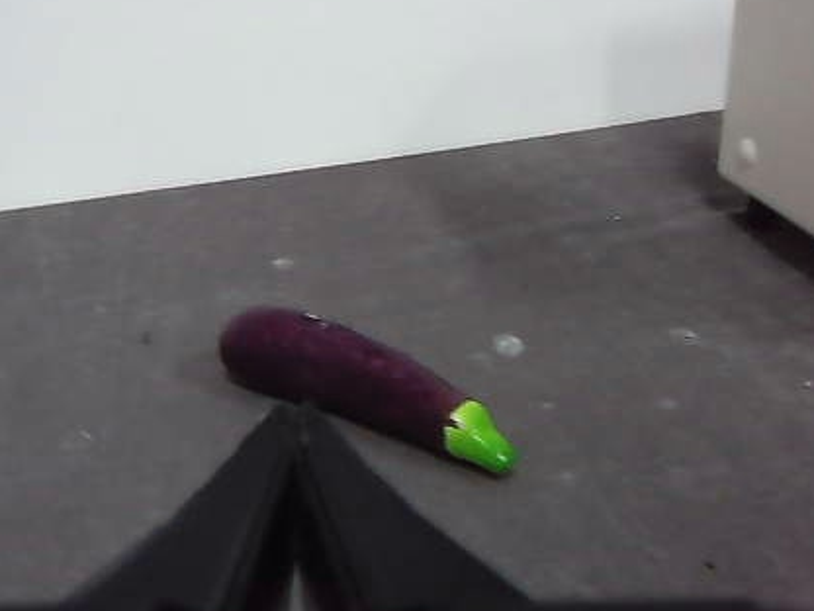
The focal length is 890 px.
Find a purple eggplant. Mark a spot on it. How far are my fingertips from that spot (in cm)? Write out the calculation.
Where the fingertips would meet: pixel (299, 467), depth ≈ 12.3 cm
Purple eggplant: pixel (347, 373), depth ≈ 41.9 cm
Forward = object depth - fingertip depth = 41.9 - 12.3 = 29.6 cm
Right of the fingertips ≈ 2.5 cm
Down from the fingertips ≈ 2.7 cm
Straight-line distance = sqrt(forward^2 + right^2 + down^2) = sqrt(29.6^2 + 2.5^2 + 2.7^2) = 29.8 cm
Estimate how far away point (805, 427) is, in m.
0.394
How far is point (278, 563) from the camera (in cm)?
10.4
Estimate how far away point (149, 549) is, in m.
0.088
